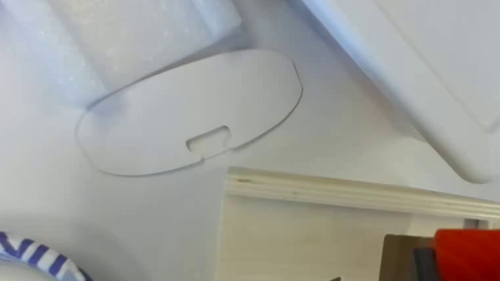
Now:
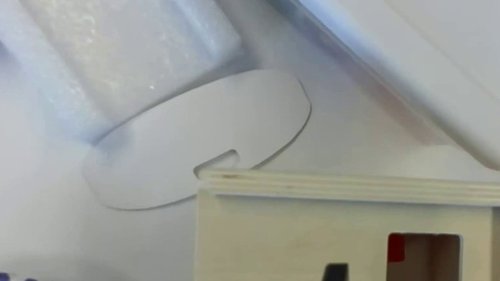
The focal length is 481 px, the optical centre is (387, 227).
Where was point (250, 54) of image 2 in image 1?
[246, 32]
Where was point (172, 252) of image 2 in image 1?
[161, 219]
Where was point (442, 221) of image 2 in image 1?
[424, 226]
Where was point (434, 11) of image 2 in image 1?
[433, 35]
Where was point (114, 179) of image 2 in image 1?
[107, 145]
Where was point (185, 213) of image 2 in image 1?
[176, 183]
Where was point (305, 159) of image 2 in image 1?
[293, 140]
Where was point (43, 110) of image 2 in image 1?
[37, 70]
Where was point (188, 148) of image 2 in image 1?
[181, 121]
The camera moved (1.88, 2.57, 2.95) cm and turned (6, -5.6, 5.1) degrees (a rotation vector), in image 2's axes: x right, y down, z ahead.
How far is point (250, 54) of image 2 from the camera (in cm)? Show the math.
Same point in image 1: (246, 32)
Lens distortion: small
Without the rotation = (246, 32) rotated by (-6, 5.6, -5.1) degrees = (286, 103)
Disparity in y = 103 - 54 = 49 px
Pixels from centre = 103 - 227 = -124 px
Depth = (focal length × move down - pixels from centre × move ahead) / disparity = (481 × 2.57 - (-124) × 2.95) / 49 = (1236.17 - (-365.8)) / 49 = 1601.97 / 49 = 32.7 cm
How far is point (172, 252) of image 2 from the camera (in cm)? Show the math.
Same point in image 1: (161, 219)
Lens distortion: small
Without the rotation = (161, 219) rotated by (-6, 5.6, -5.1) degrees = (217, 286)
Disparity in x = 217 - 172 = 45 px
Pixels from centre = 217 - 387 = -170 px
Depth = (focal length × move right - pixels from centre × move ahead) / disparity = (481 × 1.88 - (-170) × 2.95) / 45 = (904.28 - (-501.5)) / 45 = 1405.78 / 45 = 31.2 cm
